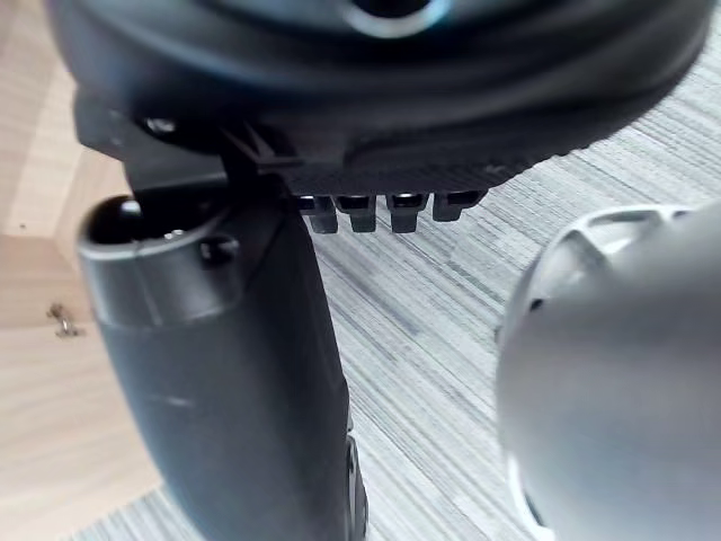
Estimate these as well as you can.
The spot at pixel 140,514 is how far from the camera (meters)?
Somewhere near 0.924m.

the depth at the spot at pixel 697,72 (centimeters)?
46.1cm from the camera.

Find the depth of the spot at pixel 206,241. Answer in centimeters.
4.6cm from the camera.

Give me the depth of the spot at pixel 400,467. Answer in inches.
Roughly 24.2in.

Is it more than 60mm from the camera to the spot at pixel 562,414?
Yes.

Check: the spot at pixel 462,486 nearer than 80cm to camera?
Yes.

